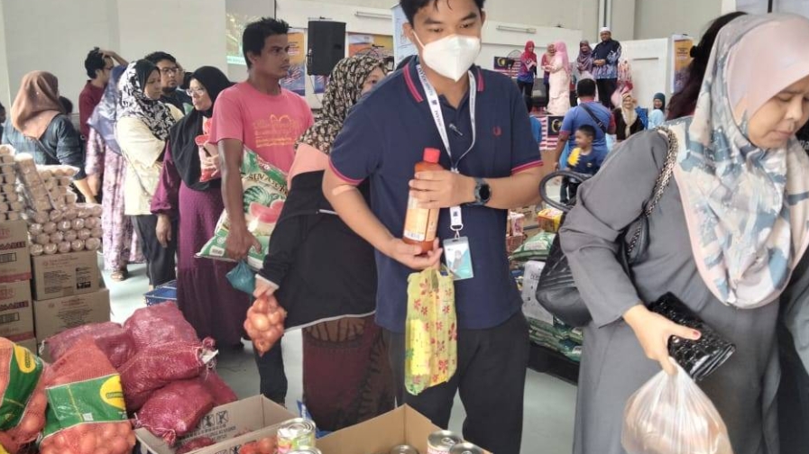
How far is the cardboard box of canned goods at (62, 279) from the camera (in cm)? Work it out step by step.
Edge pixels: (32, 279), (100, 271)
Actual span ≈ 33.1 cm
Apparent span = √((100 - 32)² + (279 - 271)²) = 68 px
Focal length ≈ 600 px
Distance from the camera = focal length · actual span / apparent span = 600 · 33.1 / 68 = 292.1 cm
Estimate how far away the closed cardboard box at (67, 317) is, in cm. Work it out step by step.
Edge pixels: (34, 322), (110, 306)
Actual span ≈ 37.4 cm
Apparent span = √((110 - 34)² + (322 - 306)²) = 78 px
Distance from the camera = focal length · actual span / apparent span = 600 · 37.4 / 78 = 287.7 cm
